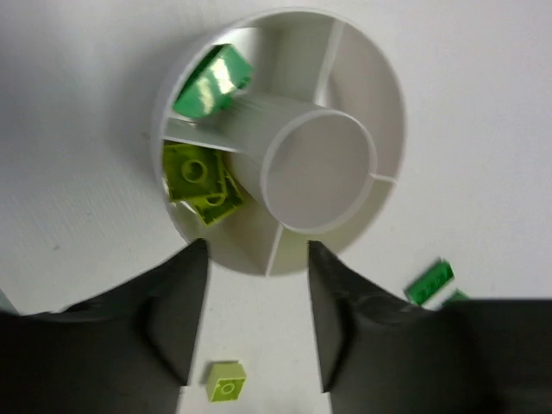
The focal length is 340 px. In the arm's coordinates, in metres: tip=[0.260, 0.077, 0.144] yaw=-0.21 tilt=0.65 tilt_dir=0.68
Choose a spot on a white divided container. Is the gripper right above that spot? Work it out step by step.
White divided container: at (309, 56)
Where the gripper would land: (213, 199)
Error right in the picture ~ 0.054 m
Error up in the picture ~ 0.079 m
Picture right, in the arm's axes = (cos(yaw), sin(yaw)) = (cos(-0.21), sin(-0.21)) = (0.978, -0.208)
Picture up, in the arm's axes = (-sin(yaw), cos(yaw)) = (0.208, 0.978)
Move = error right * picture right + error up * picture up = 0.054 * (0.978, -0.208) + 0.079 * (0.208, 0.978) = (0.069, 0.066) m
Goal = tip + move = (0.260, 0.077) + (0.069, 0.066) = (0.329, 0.143) m
Length of the move = sqrt(0.069**2 + 0.066**2) = 0.095 m
Lined up (within 0.02 m)? 0.095 >= 0.02, so no
